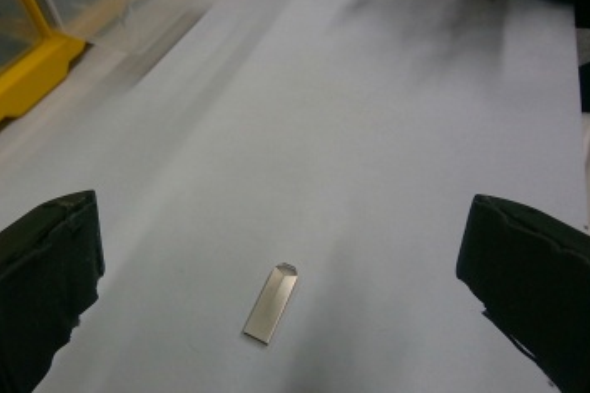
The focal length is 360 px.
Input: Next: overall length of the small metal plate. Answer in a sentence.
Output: The physical length of the small metal plate comes to roughly 39 mm.
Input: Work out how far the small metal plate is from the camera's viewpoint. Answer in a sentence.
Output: The camera depth at the small metal plate is 167 mm.
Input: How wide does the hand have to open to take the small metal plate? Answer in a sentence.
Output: The width across the small metal plate works out to 13 mm.
